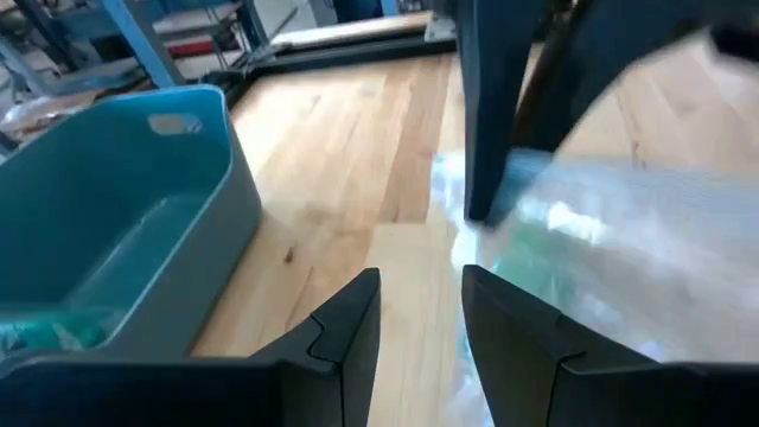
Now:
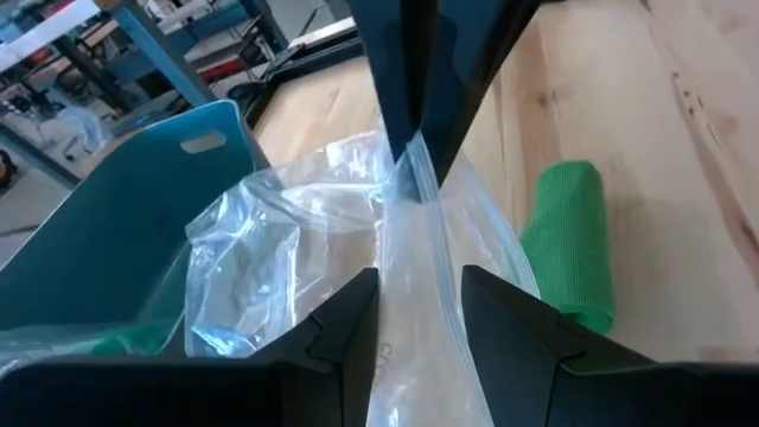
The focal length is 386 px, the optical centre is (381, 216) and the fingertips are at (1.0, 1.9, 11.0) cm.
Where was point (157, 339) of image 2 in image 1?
[94, 329]
